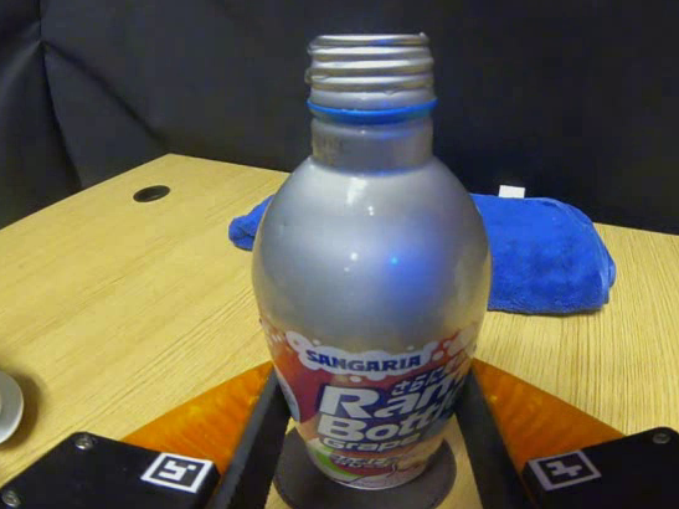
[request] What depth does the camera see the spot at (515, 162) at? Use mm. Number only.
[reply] 324
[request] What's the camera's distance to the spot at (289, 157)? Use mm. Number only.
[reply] 478
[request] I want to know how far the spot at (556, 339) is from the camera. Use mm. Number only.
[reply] 233
